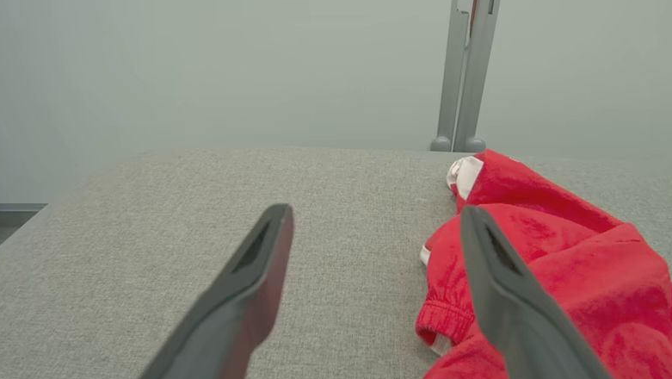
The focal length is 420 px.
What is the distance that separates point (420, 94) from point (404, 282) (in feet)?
1.759

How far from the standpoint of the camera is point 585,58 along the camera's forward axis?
0.703 meters

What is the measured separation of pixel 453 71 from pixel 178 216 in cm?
55.4

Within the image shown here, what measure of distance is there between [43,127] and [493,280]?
0.993 meters

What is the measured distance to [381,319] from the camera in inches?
10.73

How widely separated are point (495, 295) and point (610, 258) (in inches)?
8.25

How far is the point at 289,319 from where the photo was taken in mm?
276

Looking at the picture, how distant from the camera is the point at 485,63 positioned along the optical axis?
2.385 feet

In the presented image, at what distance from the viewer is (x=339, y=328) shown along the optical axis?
26.9 centimetres

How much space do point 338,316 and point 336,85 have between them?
563mm

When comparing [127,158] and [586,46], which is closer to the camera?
[127,158]

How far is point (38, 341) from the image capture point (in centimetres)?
27.3

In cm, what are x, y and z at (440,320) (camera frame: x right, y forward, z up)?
(5.9, 23.1, -7.4)

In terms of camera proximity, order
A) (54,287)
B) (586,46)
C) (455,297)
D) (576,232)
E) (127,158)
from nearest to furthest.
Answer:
(455,297) < (576,232) < (54,287) < (127,158) < (586,46)

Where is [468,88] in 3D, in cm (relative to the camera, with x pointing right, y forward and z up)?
(24.2, 75.3, 18.4)

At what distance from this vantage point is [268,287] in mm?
84

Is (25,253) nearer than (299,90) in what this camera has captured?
Yes

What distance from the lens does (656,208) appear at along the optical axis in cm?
36.6

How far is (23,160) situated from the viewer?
35.28 inches

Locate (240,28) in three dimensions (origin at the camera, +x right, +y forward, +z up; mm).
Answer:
(-162, 730, 274)

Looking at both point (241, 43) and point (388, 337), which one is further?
point (241, 43)

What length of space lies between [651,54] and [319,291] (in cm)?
75.0

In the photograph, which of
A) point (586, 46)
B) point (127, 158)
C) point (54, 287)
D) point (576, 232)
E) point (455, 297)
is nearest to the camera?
point (455, 297)
